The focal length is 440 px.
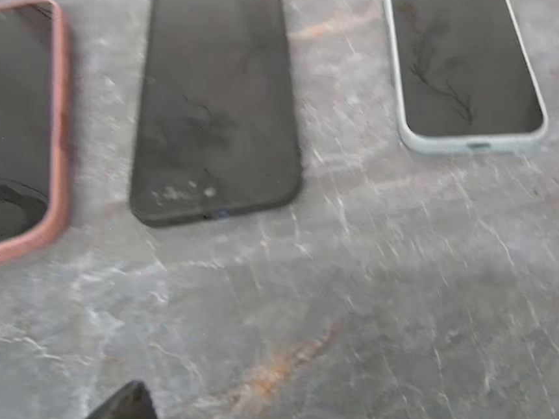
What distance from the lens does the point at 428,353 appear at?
0.544 feet

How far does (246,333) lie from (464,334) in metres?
0.084

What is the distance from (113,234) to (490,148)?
0.176 metres

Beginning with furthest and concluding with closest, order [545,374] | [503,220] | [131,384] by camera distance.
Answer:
[503,220]
[545,374]
[131,384]

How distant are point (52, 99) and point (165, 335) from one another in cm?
13.0

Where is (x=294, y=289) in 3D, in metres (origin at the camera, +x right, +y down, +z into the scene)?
(0.008, 0.030, 0.186)

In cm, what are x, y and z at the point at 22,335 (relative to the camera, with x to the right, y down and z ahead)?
(-9.3, 4.2, 19.5)

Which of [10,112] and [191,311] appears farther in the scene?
[10,112]

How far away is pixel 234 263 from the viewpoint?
0.195 m

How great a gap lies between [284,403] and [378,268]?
0.059m

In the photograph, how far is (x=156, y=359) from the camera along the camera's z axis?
182 millimetres

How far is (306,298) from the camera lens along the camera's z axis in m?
0.184

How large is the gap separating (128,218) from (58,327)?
4.6 centimetres

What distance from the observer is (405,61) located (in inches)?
8.76

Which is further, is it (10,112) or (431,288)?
(10,112)

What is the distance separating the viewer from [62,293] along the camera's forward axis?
0.201 meters

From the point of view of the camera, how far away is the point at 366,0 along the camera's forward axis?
0.264m

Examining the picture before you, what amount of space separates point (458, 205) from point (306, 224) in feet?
0.228

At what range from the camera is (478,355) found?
162mm

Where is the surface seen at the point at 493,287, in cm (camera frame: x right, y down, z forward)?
(8.9, 3.0, 17.2)

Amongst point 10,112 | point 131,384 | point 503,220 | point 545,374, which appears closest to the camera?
point 131,384

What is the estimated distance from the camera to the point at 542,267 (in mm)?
172

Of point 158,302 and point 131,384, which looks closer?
point 131,384
